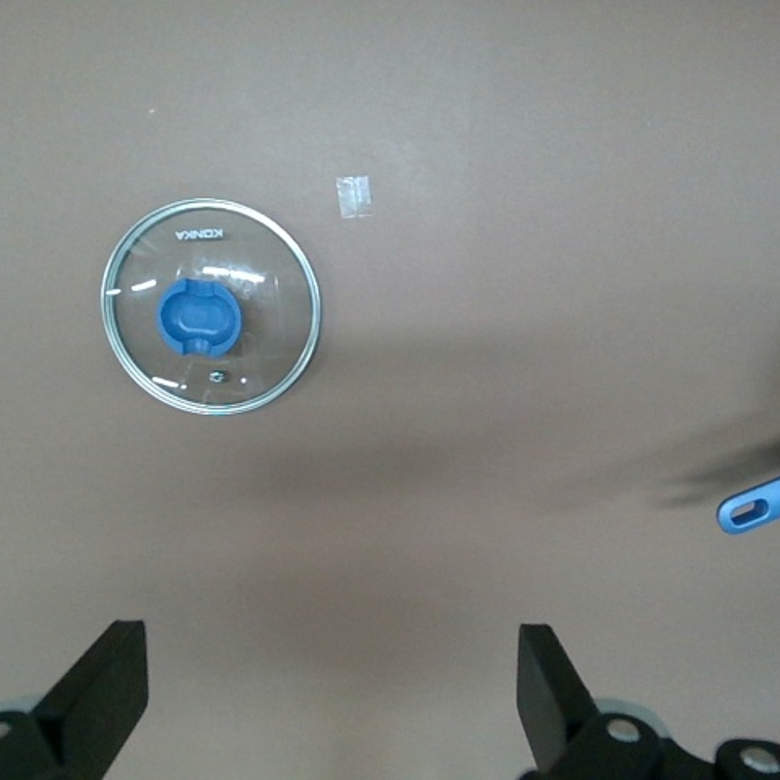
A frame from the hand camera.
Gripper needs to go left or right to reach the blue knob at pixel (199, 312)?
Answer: Left
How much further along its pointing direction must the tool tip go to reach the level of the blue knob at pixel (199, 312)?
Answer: 0.301 m
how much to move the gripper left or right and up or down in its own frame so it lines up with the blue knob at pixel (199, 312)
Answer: 0.118 m to the left; 0.097 m up
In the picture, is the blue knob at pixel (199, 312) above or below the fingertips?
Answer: Above
